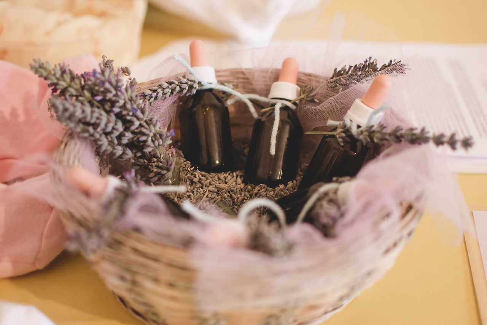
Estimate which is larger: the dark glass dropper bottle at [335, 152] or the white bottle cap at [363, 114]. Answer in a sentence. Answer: my pick is the dark glass dropper bottle
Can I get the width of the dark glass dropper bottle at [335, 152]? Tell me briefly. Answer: Maybe 1.2 in.
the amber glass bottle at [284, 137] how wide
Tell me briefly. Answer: Best guess: 1.4 in.
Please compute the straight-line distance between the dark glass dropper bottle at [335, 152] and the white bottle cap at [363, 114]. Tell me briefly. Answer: roughly 1.2 in
